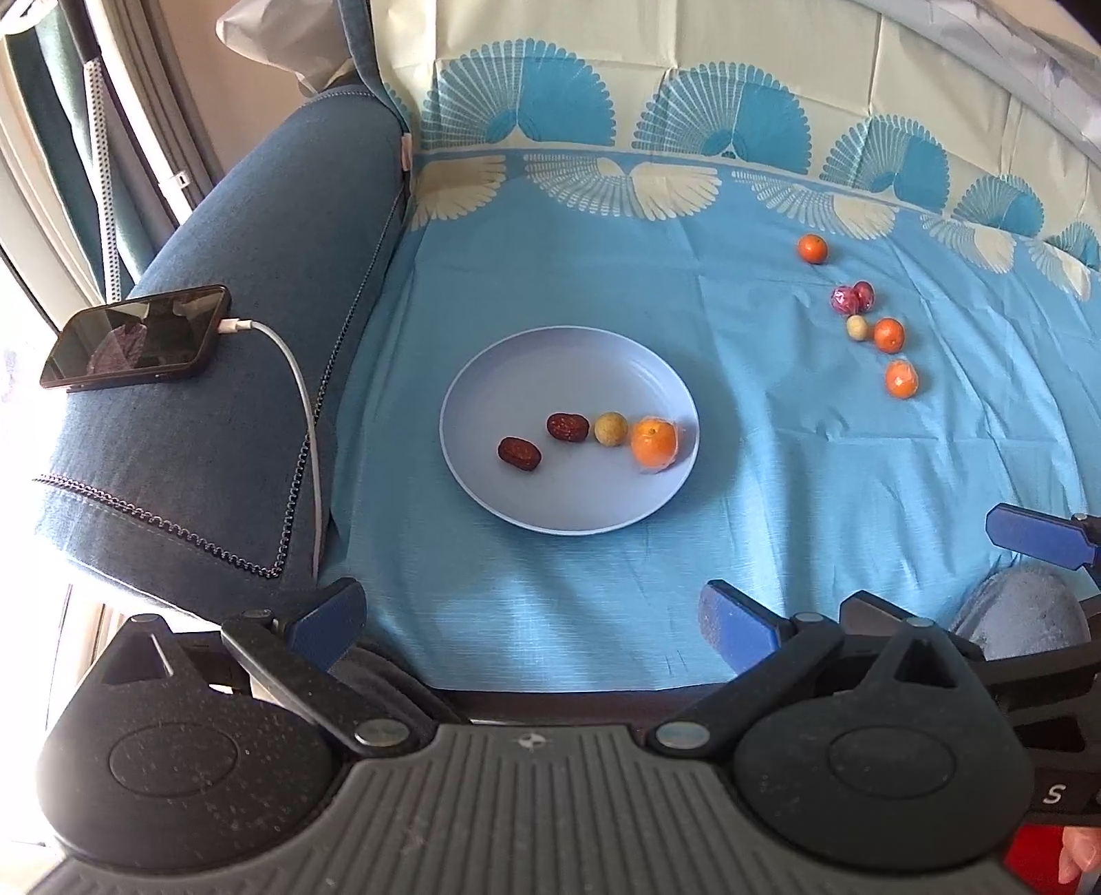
From the camera's view, is it untrue that the pale round fruit located at (610,427) is not to the right of the phone?
Answer: Yes.
To drag the phone away from the centre of the photo, which way should it be pulled, right or left?
Answer: Left.
If you set aside whichever of the pale round fruit located at (610,427) and the phone is farther from the camera, is the phone what remains?
Answer: Yes.
To put the blue cloth located at (824,489) dead centre, is aiming the camera a bit more to the right the correct fix?
Answer: Yes.
If a cord tied at the lens exactly reached the phone, would it be too short for the pale round fruit located at (610,427)?
Answer: Yes.
